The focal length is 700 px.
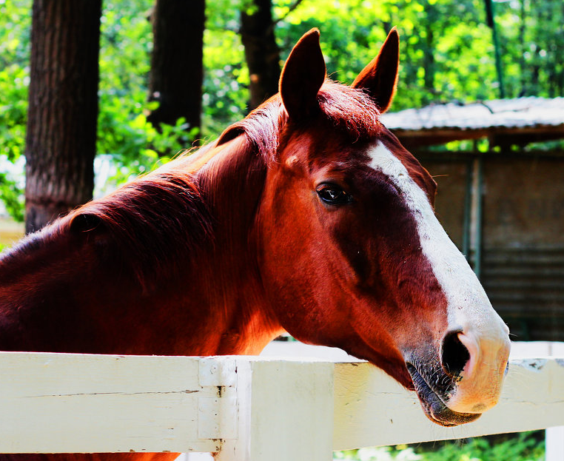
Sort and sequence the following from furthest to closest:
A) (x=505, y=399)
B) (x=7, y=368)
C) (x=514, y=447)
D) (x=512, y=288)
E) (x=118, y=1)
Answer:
(x=118, y=1)
(x=512, y=288)
(x=514, y=447)
(x=505, y=399)
(x=7, y=368)

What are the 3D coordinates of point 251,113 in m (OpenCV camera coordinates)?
(-0.09, -0.36, 2.14)

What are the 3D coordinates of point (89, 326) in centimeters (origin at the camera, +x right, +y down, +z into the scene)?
(-49, 24, 176)

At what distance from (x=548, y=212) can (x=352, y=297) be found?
8.10m

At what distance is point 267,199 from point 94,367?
91 cm

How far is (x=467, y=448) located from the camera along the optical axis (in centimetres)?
707

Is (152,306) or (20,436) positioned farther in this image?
(152,306)

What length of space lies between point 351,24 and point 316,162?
15.6 metres

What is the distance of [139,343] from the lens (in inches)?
71.4

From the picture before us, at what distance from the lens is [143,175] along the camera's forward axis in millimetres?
2090

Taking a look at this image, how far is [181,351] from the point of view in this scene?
1.88 meters

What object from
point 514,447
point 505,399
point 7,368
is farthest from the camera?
point 514,447

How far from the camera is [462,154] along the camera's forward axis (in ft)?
30.1

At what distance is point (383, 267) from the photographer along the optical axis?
1.70m

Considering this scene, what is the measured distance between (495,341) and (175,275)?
0.87m

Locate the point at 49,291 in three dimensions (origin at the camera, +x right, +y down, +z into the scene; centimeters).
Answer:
(-59, 15, 175)

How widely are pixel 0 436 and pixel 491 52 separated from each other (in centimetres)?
2263

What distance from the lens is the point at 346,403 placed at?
1433 mm

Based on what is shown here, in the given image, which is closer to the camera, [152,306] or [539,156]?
[152,306]

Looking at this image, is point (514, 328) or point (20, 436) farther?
point (514, 328)

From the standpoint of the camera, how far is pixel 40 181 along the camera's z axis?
4.91 m

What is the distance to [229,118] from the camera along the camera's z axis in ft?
55.9

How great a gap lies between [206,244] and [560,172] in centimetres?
820
